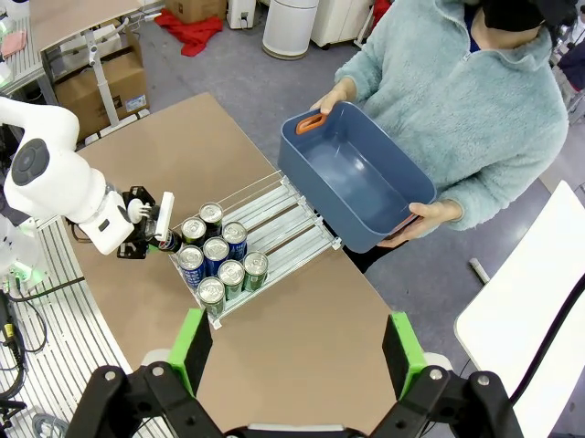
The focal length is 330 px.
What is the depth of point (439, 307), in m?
1.810
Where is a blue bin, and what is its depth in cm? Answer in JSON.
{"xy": [352, 178], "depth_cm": 70.0}
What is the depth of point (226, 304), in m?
0.728
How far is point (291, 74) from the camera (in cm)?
246.8
